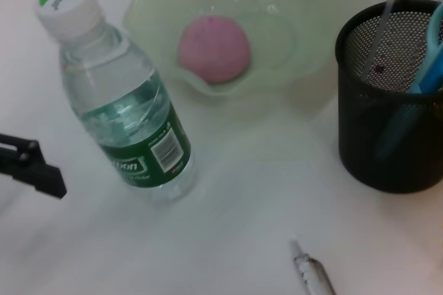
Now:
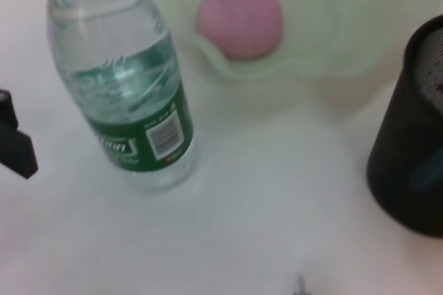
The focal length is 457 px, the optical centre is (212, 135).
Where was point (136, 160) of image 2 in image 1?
[147, 176]
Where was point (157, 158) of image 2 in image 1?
[164, 171]
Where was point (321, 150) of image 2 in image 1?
[299, 143]
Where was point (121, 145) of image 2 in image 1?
[133, 164]
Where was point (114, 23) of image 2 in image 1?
[112, 67]
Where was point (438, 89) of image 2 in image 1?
[376, 71]
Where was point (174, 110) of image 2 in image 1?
[170, 128]
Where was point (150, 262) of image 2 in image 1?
[173, 260]
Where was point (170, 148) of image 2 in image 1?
[173, 161]
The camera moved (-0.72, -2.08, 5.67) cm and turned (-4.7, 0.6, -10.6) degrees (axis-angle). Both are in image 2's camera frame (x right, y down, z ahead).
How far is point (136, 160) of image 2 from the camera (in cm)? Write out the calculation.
Same point in image 1: (147, 176)
Lens distortion: small
Without the rotation = (147, 176) rotated by (4.7, -0.6, 10.6) degrees = (139, 126)
Shift in y = 126 - 160 = -34 px
Pixels from centre = 126 - 135 = -9 px
Depth = (focal length × move down - pixels from centre × move ahead) / shift = (457 × (-2.08) - (-9) × 5.67) / (-34) = (-950.56 - (-51.03)) / (-34) = -899.53 / (-34) = 26.5 cm
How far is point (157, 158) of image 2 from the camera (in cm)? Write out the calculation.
Same point in image 1: (164, 171)
Lens distortion: small
Without the rotation = (164, 171) rotated by (4.7, -0.6, 10.6) degrees = (157, 124)
Shift in y = 124 - 158 = -34 px
Pixels from centre = 124 - 135 = -11 px
Depth = (focal length × move down - pixels from centre × move ahead) / shift = (457 × (-2.08) - (-11) × 5.67) / (-34) = (-950.56 - (-62.37)) / (-34) = -888.19 / (-34) = 26.1 cm
